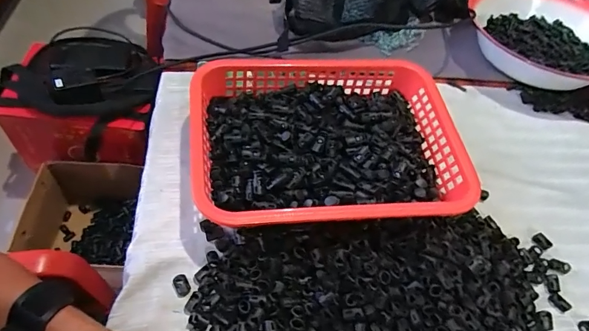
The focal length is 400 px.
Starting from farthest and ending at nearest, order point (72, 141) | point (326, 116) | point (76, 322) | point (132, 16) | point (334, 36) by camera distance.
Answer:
point (132, 16) > point (72, 141) > point (334, 36) > point (326, 116) > point (76, 322)

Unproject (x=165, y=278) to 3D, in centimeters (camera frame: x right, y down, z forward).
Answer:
(-13.4, 11.6, 40.5)

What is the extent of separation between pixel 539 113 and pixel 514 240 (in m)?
0.234

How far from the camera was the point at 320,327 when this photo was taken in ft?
1.274

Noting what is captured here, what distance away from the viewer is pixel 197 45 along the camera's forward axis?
1.947ft

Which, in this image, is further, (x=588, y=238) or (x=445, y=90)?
(x=445, y=90)

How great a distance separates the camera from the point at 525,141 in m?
0.603

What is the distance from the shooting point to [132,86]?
0.768 metres

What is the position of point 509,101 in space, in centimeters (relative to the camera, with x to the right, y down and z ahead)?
(32.3, -9.7, 64.2)

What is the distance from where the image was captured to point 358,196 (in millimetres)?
436

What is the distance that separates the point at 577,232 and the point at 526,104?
0.209 m

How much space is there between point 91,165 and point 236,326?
59.9 centimetres

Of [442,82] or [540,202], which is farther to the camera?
[442,82]

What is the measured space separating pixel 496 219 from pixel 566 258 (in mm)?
86

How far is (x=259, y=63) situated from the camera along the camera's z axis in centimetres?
49.4

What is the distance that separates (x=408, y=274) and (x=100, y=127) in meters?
0.620

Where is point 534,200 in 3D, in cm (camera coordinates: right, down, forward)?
(30.3, 4.4, 54.1)

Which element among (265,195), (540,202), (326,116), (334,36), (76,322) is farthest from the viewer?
(334,36)

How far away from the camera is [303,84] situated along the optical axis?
1.694ft

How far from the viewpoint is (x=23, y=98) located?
28.71 inches

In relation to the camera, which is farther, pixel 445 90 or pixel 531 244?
pixel 445 90

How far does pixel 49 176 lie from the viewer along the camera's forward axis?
0.818 meters

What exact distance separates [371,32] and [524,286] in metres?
0.414
